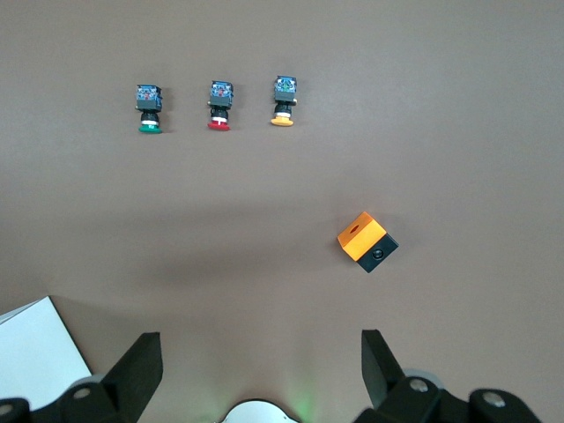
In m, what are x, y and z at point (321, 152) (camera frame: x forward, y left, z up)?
(0.619, -0.067, 0.110)

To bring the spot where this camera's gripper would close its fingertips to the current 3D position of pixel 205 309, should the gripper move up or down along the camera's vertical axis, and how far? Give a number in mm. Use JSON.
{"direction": "down", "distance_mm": 135}

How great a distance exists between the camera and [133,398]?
0.401ft

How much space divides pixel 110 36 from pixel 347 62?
414 mm

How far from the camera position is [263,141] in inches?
24.32

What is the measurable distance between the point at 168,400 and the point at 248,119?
2.002 ft

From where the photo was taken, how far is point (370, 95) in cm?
59.8

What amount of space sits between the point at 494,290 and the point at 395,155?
1.100ft

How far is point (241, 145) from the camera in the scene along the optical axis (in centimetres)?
62.0

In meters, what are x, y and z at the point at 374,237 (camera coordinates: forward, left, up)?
(0.569, -0.152, -0.041)

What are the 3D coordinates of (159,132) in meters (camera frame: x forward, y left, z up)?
(0.610, 0.224, 0.144)

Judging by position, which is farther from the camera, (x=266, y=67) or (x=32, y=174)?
(x=32, y=174)

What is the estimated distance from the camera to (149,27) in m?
0.584

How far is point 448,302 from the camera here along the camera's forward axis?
670 mm

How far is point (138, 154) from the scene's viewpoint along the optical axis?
626 mm

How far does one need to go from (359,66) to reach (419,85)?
110 mm

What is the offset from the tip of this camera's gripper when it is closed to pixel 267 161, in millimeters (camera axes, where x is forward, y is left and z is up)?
(461, 19, 153)

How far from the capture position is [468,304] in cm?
67.0

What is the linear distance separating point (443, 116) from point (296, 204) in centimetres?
30.5

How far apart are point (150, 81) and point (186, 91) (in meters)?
0.066

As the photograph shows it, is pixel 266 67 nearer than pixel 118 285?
Yes

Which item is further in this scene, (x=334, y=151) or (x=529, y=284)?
(x=529, y=284)

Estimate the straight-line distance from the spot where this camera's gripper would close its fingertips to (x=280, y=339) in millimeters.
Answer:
565

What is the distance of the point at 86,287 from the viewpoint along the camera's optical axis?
67.8 cm

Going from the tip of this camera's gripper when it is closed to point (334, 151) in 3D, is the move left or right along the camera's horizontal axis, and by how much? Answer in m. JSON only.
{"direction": "right", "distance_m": 0.102}
